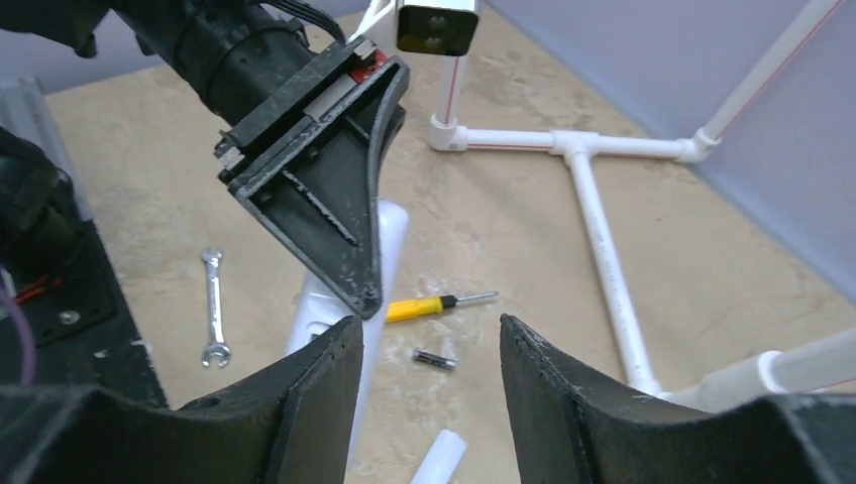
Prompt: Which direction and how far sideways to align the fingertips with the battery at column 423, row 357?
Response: 0.010 meters to the left

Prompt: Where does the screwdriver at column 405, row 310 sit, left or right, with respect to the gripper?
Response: Left

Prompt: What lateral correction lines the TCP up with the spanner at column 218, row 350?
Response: 0.205 meters to the left

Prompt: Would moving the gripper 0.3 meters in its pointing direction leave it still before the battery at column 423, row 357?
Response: No

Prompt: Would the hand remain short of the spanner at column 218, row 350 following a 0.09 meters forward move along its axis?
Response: Yes

